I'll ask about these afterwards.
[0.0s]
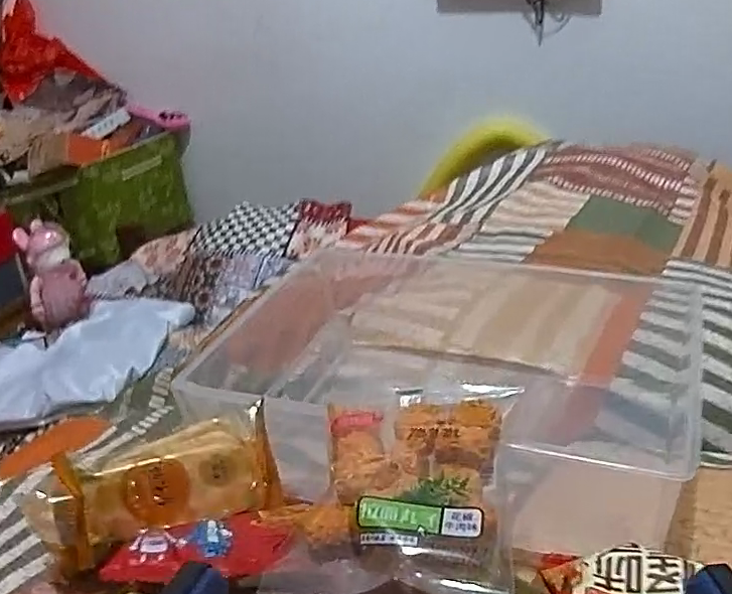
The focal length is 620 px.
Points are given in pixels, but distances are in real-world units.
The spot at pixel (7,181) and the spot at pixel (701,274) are 1.78 m apart.
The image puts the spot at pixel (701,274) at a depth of 0.49 m.
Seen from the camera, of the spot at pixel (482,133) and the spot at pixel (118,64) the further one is the spot at pixel (118,64).
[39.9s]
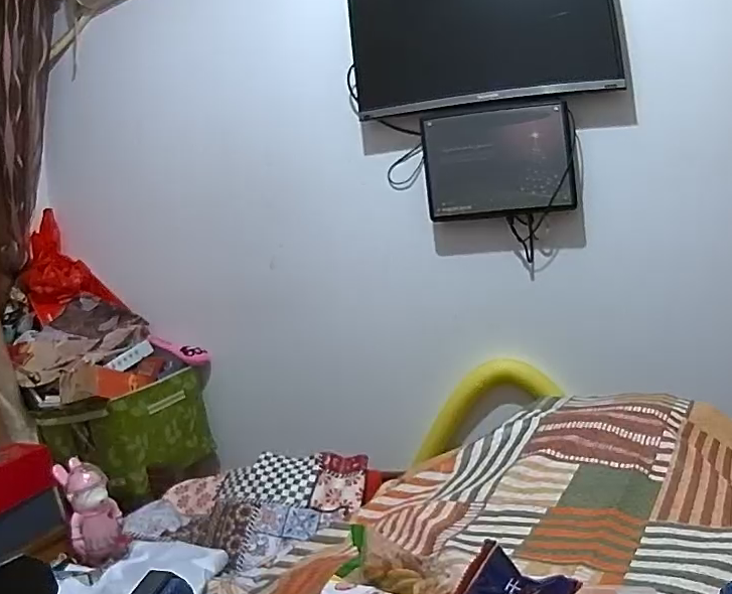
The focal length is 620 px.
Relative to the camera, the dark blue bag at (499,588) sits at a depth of 0.36 m.
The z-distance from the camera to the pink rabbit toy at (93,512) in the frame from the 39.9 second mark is 1.13 m.
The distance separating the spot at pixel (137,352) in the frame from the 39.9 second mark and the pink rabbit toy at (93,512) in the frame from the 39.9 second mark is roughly 0.92 m.
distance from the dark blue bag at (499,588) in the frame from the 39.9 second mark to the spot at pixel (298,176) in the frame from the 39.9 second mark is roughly 1.63 m
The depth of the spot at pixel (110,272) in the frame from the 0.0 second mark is 1.27 m.
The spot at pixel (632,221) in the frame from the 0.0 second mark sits 0.59 m from the camera.
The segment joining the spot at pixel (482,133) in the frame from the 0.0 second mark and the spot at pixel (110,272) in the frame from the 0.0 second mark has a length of 0.99 m.
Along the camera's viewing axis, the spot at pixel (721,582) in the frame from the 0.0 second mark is 0.08 m out.
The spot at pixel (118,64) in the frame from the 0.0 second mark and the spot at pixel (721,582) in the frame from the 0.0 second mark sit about 2.20 m from each other.
